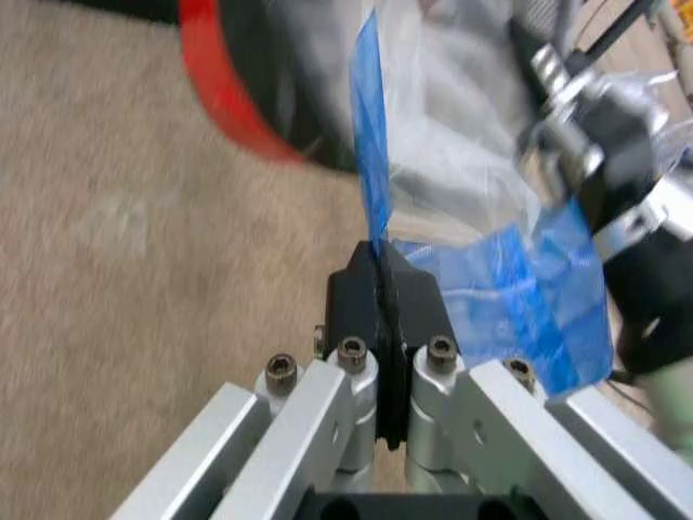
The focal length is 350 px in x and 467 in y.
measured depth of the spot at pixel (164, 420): 0.37 meters
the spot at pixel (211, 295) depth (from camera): 0.43 meters
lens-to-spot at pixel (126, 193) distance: 0.41 meters
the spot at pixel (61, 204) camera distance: 0.37 meters
